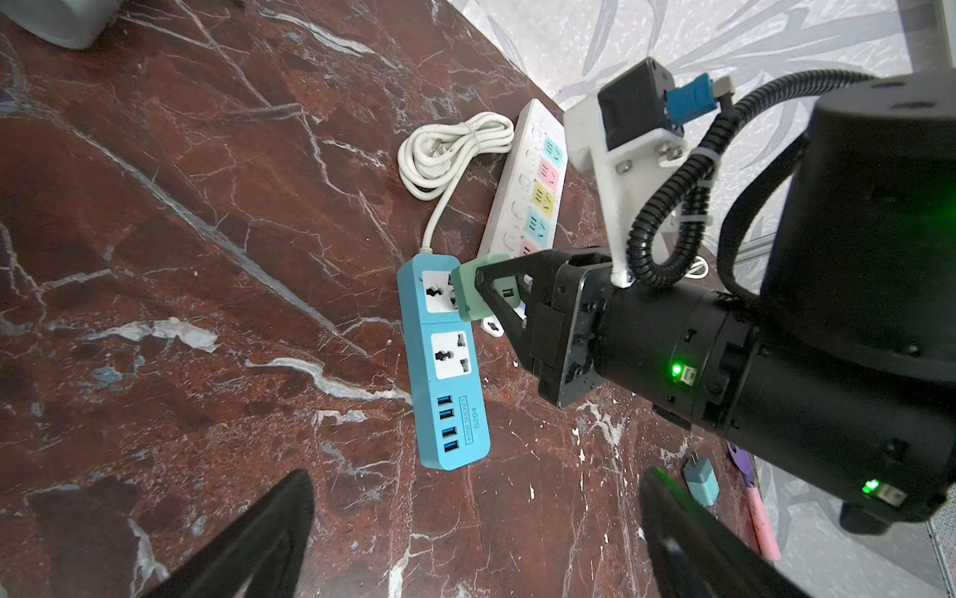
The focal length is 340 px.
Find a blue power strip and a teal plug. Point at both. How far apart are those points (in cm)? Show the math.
Blue power strip: pixel (439, 343), depth ≈ 26.9 cm
Teal plug: pixel (698, 470), depth ≈ 47.2 cm
Difference in the image plane ≈ 39.3 cm
Depth difference = 47.2 − 26.9 = 20.3 cm
Straight-line distance = √(difference in the image plane² + depth difference²) = √(39.3² + 20.3²) = 44.2 cm
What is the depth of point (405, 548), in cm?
24.4
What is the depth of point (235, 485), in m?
0.198
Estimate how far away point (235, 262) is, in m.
0.227
